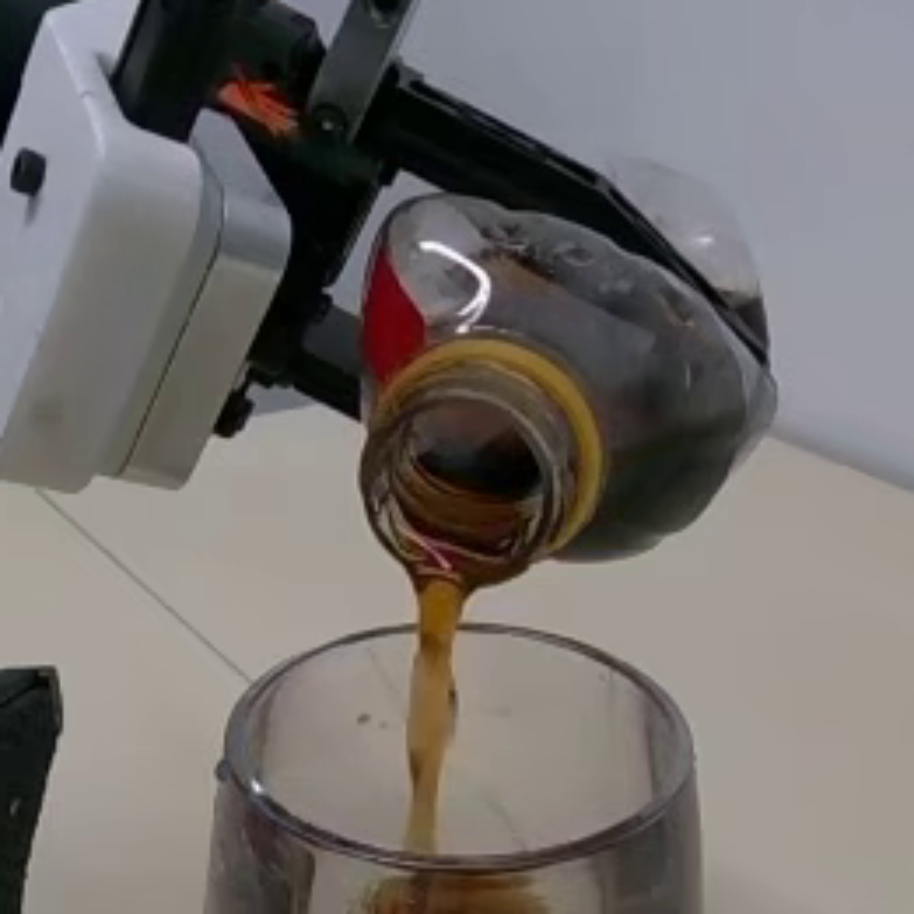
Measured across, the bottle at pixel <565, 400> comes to 4.1 cm.
